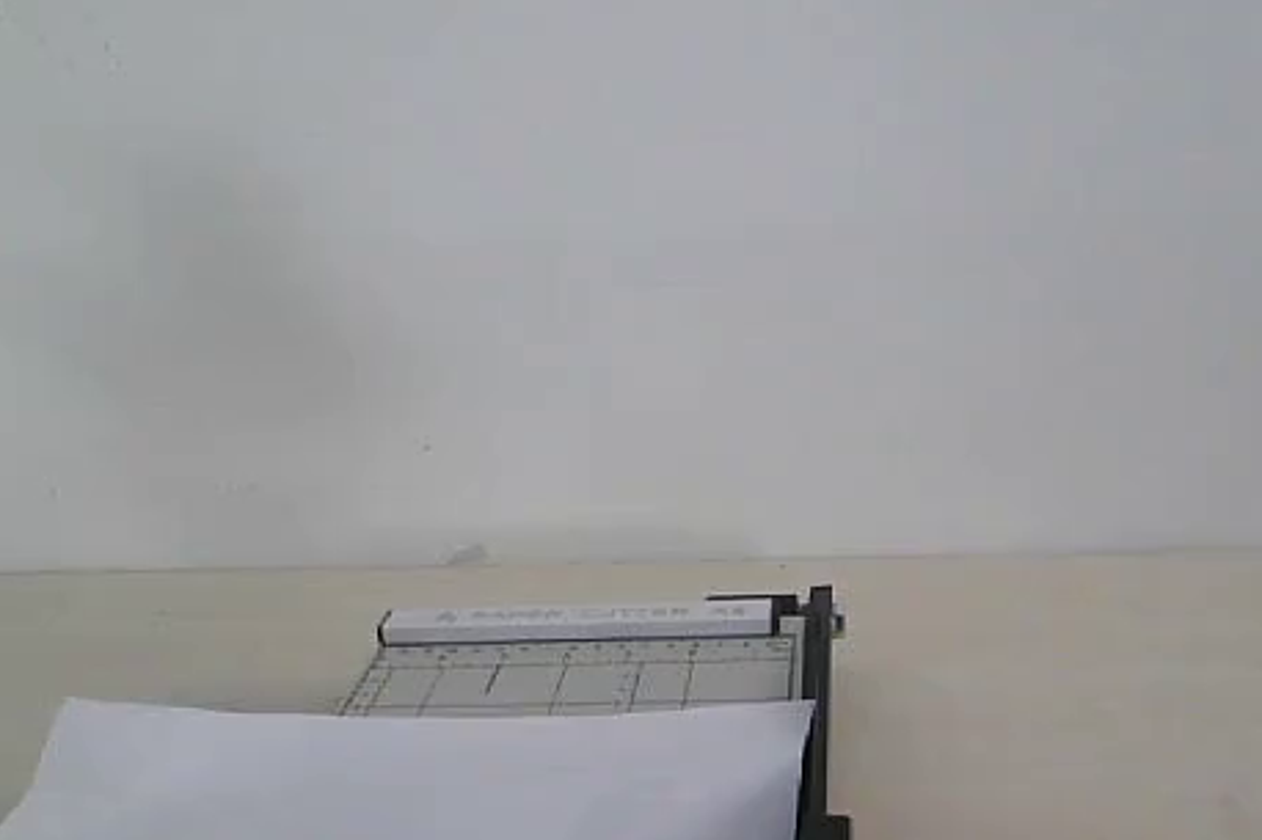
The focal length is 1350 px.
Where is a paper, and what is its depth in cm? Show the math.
Pixel: (158, 811)
Opposite edges: (18, 808), (795, 810)
Size in the image = √((795 - 18)² + (810 - 808)²) = 777 px
Physical size ≈ 26.0 cm
Distance from the camera = focal length × physical size / size in the image = 1350 × 26.0 / 777 = 45.2 cm
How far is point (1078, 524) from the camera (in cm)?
66.8
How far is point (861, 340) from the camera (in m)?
0.634
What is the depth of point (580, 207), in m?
0.617
